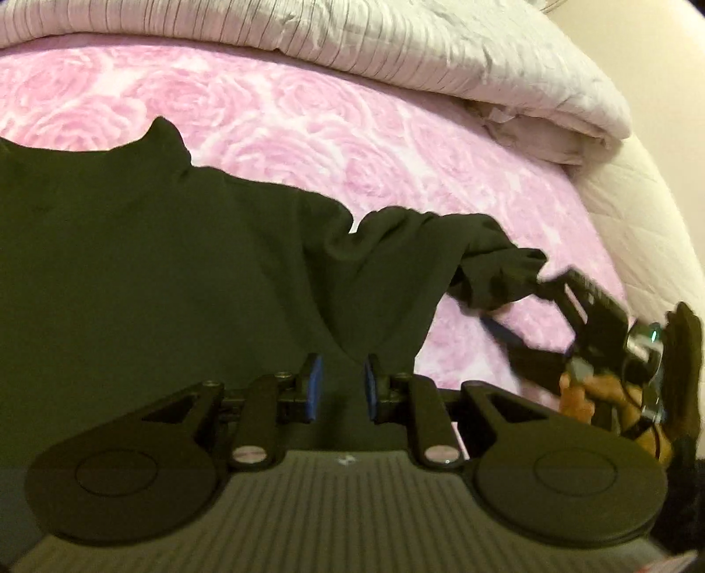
farther of point column 395, row 13 and point column 164, row 67 ... Point column 395, row 13.
camera depth of point column 486, row 165 ... 0.46m.
point column 595, row 303 farther than point column 102, row 260 by ... 0.05m.
